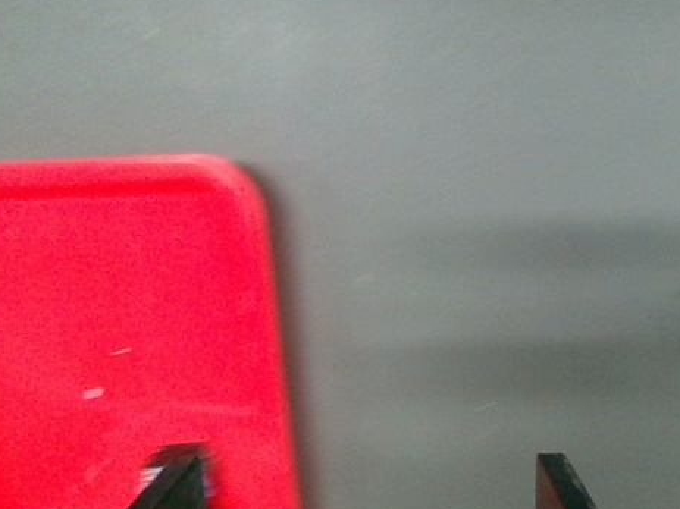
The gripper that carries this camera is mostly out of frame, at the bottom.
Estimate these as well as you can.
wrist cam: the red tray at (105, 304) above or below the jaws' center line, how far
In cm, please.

You need 3 cm up.

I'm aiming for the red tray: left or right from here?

Left for the red tray.

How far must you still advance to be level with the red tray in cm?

About 21 cm, forward only.

